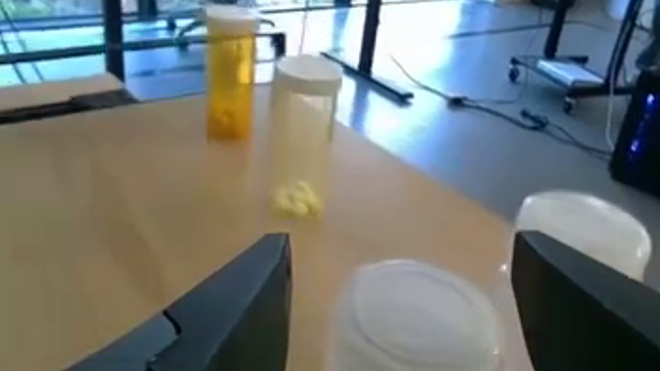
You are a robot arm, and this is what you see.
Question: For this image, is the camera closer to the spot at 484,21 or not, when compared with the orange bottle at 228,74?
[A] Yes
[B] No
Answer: [B] No

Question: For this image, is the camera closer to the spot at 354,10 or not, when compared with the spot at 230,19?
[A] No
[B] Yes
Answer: [A] No

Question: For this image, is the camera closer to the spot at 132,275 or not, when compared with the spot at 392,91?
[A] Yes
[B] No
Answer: [A] Yes

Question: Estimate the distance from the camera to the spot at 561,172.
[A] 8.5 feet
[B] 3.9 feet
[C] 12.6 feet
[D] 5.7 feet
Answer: [A] 8.5 feet

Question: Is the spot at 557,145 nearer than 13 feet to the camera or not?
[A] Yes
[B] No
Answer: [A] Yes

